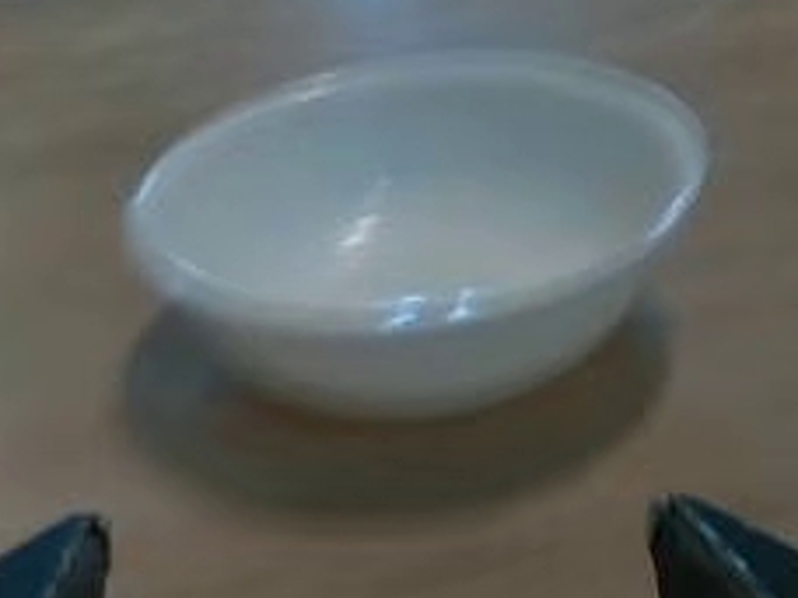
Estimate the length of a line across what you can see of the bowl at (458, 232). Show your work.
Actual size: about 14.0 cm
Edge pixels: (140, 278), (698, 198)
Size in the image = sqrt((698 - 140)^2 + (278 - 198)^2) = 564 px
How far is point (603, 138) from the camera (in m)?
0.402
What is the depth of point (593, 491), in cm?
33.0
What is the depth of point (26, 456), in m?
0.380
